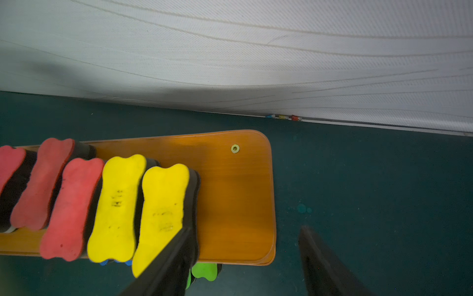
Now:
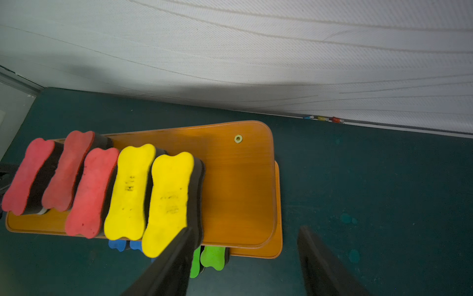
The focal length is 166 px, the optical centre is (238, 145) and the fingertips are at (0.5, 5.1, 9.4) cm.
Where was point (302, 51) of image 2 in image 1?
[251, 54]
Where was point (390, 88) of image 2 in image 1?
[333, 87]
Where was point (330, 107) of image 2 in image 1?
[288, 106]
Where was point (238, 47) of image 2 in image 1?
[191, 49]
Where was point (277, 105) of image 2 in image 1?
[240, 105]
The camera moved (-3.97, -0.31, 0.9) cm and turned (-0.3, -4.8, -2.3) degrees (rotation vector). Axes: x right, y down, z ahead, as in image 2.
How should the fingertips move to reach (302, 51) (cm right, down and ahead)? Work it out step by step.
In image 1: (251, 54)
Lens distortion: small
Corrected for the turn = (251, 54) rotated by (0.3, 4.8, 2.3) degrees = (269, 53)
Disparity in x = 269 - 302 = -33 px
Pixels from centre = 269 - 238 = 31 px
Depth = (focal length * move right - pixels from centre * move ahead) / disparity = (166 * (-3.97) - 31 * 0.9) / (-33) = (-659.02 - 27.9) / (-33) = -686.92 / (-33) = 20.8 cm
Right of the camera: about 8.0 cm
Down from the camera: about -10.9 cm
From the fingertips = (right, down, depth) - fingertips = (8.0, -10.9, 20.8) - (0.5, 5.1, 9.4) = (7.5, -16.0, 11.4) cm
Is that point where the fingertips would close? no
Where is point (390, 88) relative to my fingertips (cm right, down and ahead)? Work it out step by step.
In image 1: (333, 87)
Lens distortion: small
Corrected for the turn = (333, 87) rotated by (0.3, 4.8, 2.3) degrees = (355, 87)
Disparity in x = 355 - 390 = -35 px
Pixels from centre = 355 - 238 = 117 px
Depth = (focal length * move right - pixels from centre * move ahead) / disparity = (166 * (-3.97) - 117 * 0.9) / (-35) = (-659.02 - 105.3) / (-35) = -764.32 / (-35) = 21.8 cm
Right of the camera: about 19.9 cm
Down from the camera: about -7.0 cm
From the fingertips = (right, down, depth) - fingertips = (19.9, -7.0, 21.8) - (0.5, 5.1, 9.4) = (19.4, -12.1, 12.4) cm
Is that point where the fingertips would close? no
